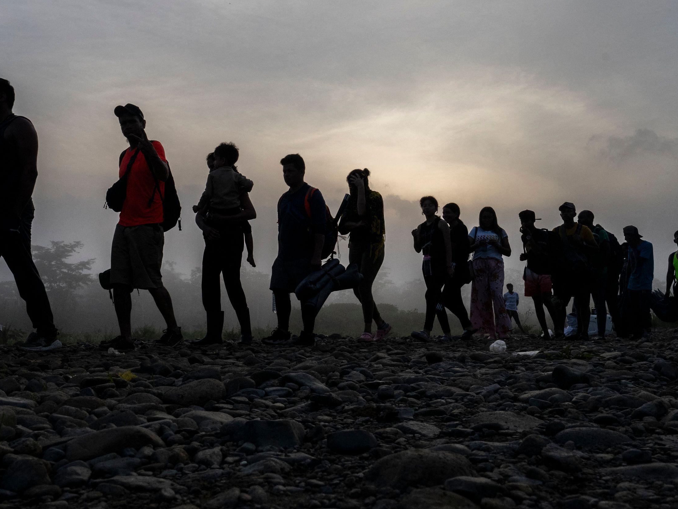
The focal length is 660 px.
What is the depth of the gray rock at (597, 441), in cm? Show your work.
Edge pixels: (553, 437), (631, 442)
Real size ≈ 35.1 cm
Apparent size = √((631 - 553)² + (442 - 437)²) = 78 px
Depth = focal length · real size / apparent size = 660 · 35.1 / 78 = 297.0 cm
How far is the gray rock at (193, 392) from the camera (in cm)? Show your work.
Edge pixels: (163, 399), (225, 388)
Real size ≈ 37.2 cm
Apparent size = √((225 - 163)² + (399 - 388)²) = 63 px
Depth = focal length · real size / apparent size = 660 · 37.2 / 63 = 389.7 cm
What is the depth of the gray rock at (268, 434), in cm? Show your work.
Edge pixels: (235, 429), (303, 436)
Real size ≈ 31.0 cm
Apparent size = √((303 - 235)² + (436 - 429)²) = 68 px
Depth = focal length · real size / apparent size = 660 · 31.0 / 68 = 300.9 cm
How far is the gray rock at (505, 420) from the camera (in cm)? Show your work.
Edge pixels: (471, 417), (540, 424)
Real size ≈ 34.9 cm
Apparent size = √((540 - 471)² + (424 - 417)²) = 69 px
Depth = focal length · real size / apparent size = 660 · 34.9 / 69 = 333.8 cm
